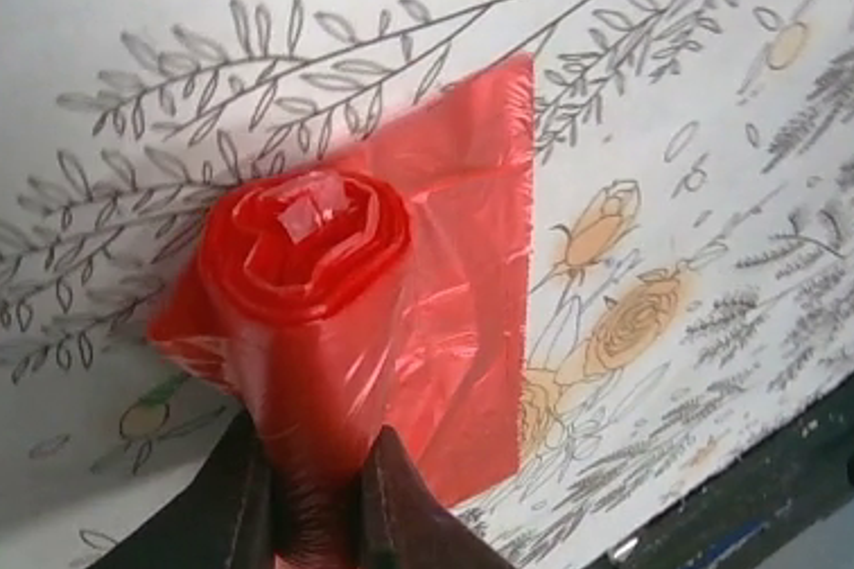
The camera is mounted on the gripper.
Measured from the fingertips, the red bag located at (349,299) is 5.0 centimetres away.
